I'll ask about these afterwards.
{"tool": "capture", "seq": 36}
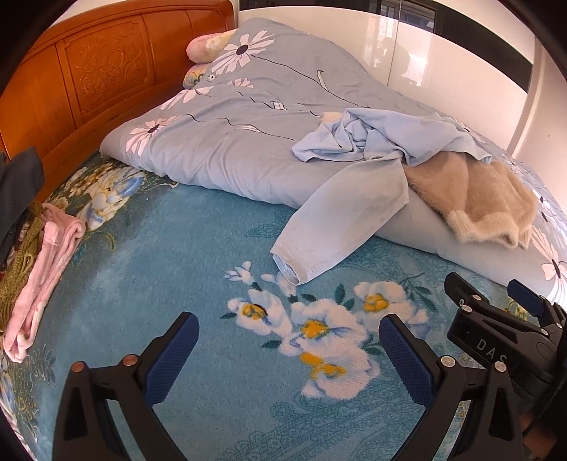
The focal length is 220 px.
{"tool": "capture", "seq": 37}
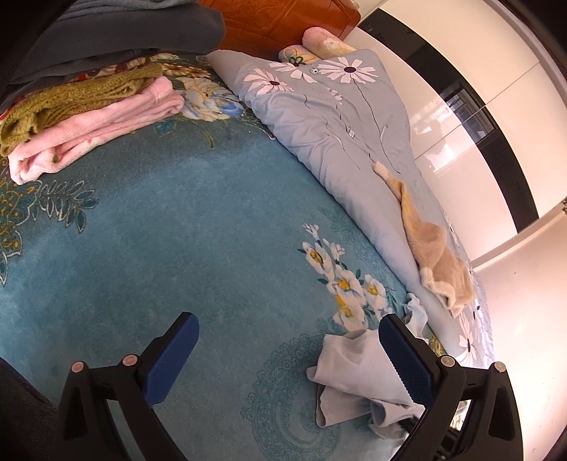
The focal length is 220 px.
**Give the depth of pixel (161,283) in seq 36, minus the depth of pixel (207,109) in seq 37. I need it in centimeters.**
-12.4 cm

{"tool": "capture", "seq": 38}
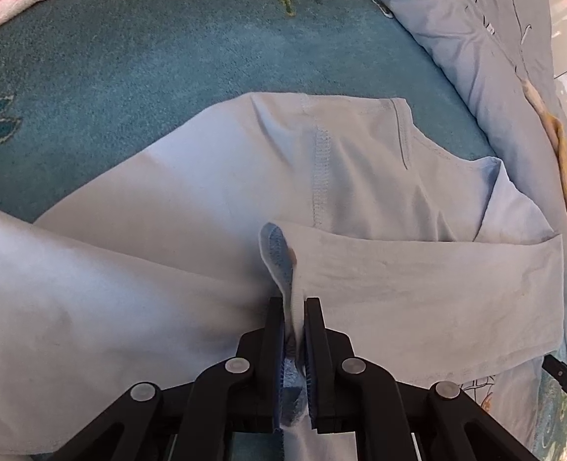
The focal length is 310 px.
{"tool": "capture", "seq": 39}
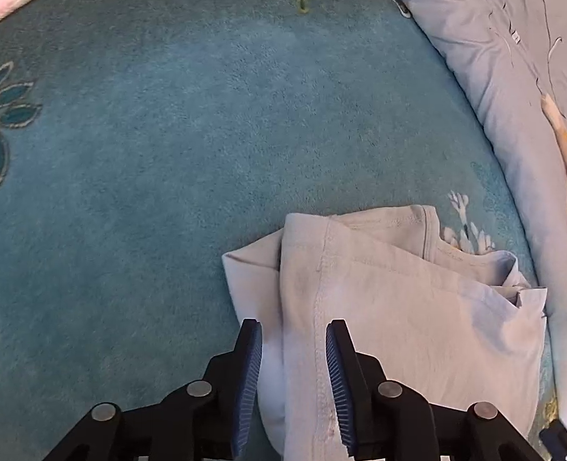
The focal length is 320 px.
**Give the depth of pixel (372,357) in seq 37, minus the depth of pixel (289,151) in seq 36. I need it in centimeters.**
-11.3 cm

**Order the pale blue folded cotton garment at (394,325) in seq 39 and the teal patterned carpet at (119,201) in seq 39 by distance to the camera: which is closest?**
the teal patterned carpet

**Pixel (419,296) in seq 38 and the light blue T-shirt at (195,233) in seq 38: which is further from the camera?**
pixel (419,296) in seq 38

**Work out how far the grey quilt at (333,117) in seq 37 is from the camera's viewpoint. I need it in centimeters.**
~54.4 cm

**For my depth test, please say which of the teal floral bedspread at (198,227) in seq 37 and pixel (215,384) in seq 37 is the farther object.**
the teal floral bedspread at (198,227) in seq 37

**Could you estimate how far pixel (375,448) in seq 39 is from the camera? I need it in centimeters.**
~5.8 cm

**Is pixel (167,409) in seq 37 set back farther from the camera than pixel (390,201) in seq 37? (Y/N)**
N

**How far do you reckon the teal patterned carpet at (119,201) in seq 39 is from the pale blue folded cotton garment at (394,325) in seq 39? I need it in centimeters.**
~15.4 cm

